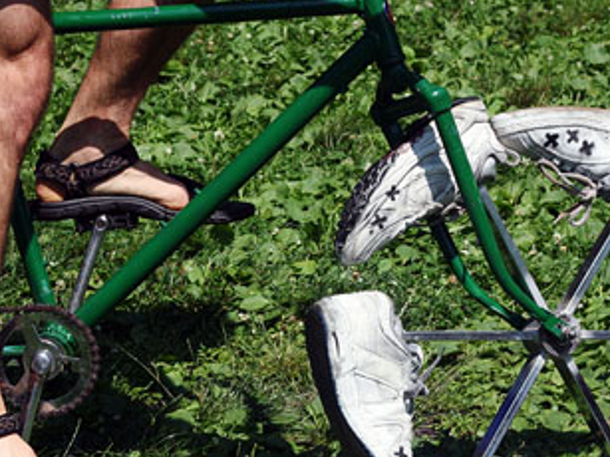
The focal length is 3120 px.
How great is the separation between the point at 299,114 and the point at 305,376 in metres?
1.67

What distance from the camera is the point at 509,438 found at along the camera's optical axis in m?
7.87

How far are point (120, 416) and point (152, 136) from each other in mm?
2535

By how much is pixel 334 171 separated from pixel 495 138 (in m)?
3.29

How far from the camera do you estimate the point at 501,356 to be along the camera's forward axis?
8.60 metres

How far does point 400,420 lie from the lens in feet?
22.1

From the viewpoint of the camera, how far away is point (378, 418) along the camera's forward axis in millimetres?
6649

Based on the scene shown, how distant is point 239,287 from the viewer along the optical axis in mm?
9142

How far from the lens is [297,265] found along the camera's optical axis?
30.5 ft

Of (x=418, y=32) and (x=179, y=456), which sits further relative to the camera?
(x=418, y=32)

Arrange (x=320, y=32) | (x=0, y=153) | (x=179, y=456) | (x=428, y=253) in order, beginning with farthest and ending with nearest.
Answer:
(x=320, y=32) → (x=428, y=253) → (x=179, y=456) → (x=0, y=153)

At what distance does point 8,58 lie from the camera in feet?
20.6

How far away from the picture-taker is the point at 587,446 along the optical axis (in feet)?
25.6

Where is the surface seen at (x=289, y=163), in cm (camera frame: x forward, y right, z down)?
(1025, -5, -21)

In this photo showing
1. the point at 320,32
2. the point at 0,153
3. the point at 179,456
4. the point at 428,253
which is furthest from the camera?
the point at 320,32

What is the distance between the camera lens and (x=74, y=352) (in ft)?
22.7

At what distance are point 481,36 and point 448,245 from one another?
16.0 feet

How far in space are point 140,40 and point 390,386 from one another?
3.88ft

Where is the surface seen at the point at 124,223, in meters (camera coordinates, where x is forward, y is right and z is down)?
(7.44, -0.43, -0.01)

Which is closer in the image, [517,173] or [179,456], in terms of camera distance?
[179,456]

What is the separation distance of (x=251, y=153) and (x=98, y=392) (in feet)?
5.37

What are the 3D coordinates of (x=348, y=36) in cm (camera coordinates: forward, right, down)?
(1190, 17, -73)
